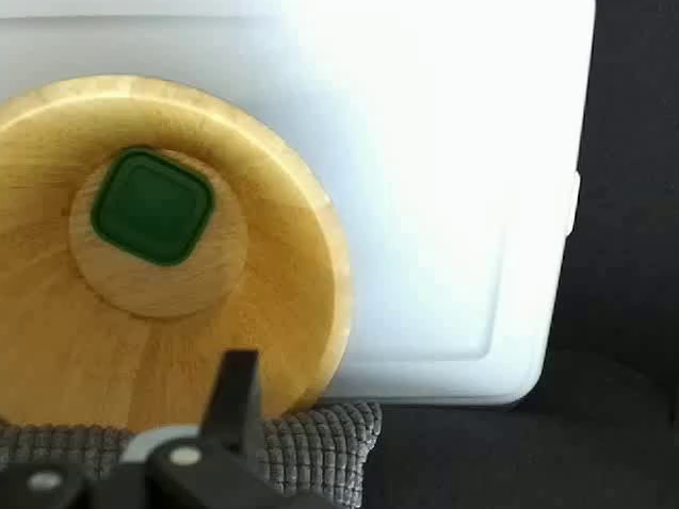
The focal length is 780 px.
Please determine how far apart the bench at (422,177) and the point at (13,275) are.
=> Just about 35.2 centimeters.
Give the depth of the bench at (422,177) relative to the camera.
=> Depth: 69.5 centimeters.
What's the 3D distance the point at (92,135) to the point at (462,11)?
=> I'd say 31.0 centimeters.
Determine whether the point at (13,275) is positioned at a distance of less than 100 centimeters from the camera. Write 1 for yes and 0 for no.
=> 1
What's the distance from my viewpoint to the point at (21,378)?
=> Its depth is about 60.0 centimeters.
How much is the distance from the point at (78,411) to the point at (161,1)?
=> My estimate is 33.1 centimeters.
